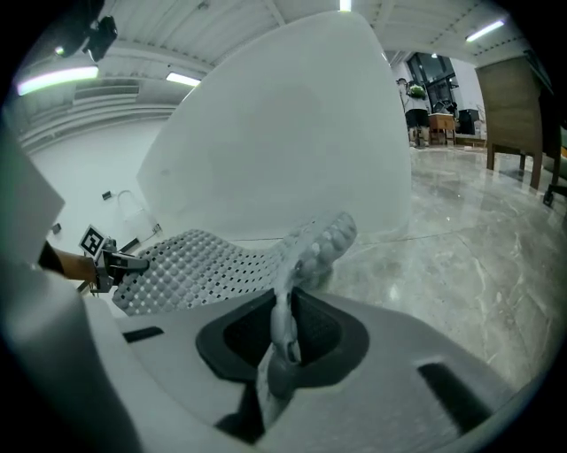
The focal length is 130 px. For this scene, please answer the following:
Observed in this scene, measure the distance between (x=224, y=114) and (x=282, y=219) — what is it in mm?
378

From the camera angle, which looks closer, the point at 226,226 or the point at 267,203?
the point at 267,203

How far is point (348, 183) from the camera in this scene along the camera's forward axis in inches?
12.79

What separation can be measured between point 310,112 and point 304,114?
0.02 metres

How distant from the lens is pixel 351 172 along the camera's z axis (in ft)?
1.02

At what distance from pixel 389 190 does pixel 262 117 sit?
394 millimetres

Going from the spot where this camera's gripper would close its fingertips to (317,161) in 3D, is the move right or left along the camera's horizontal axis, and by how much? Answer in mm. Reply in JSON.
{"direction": "right", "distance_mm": 92}

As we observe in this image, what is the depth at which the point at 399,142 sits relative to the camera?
24.1 cm

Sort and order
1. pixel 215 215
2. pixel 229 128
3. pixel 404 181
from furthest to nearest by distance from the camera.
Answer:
pixel 215 215 > pixel 229 128 > pixel 404 181

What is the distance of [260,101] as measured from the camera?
0.28 meters

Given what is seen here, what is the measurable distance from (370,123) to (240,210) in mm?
469

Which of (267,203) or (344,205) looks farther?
(267,203)

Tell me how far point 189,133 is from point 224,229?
1.343ft

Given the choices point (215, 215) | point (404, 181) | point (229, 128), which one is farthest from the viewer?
point (215, 215)

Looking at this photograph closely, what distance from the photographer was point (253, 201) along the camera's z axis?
42.6 cm

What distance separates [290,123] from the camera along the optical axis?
0.29 metres

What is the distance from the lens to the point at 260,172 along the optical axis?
14.73 inches

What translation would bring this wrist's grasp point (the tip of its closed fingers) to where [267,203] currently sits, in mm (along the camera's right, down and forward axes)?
(-50, -115, 310)

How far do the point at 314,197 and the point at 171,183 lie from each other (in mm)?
664

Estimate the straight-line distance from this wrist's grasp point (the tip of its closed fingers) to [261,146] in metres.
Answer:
0.36

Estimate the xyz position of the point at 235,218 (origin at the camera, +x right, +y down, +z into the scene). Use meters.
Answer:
(-0.191, -0.020, 0.493)

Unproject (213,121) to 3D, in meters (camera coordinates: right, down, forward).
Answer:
(-0.224, -0.321, 0.330)

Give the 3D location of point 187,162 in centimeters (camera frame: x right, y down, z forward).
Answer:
(-38.2, -23.9, 42.6)

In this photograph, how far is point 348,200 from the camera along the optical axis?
13.57 inches

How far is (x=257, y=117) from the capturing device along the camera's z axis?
0.990 ft

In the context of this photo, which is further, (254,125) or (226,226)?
(226,226)
